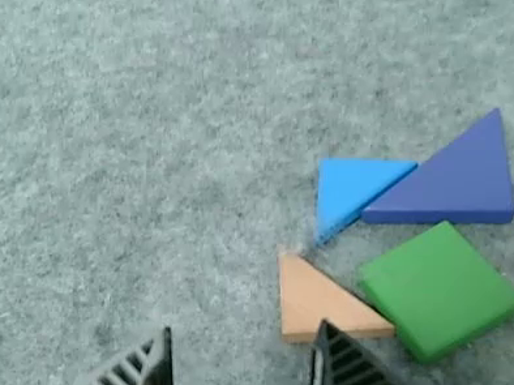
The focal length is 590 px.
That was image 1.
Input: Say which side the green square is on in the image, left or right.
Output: right
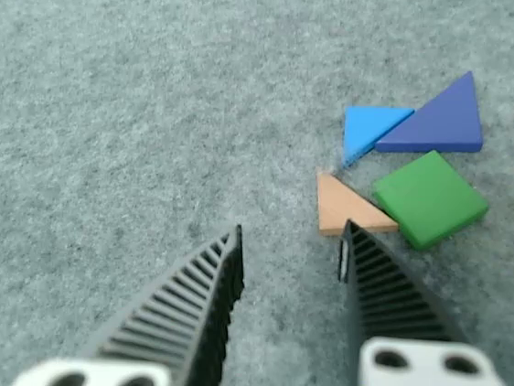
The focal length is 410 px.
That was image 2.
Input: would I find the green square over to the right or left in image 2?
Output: right
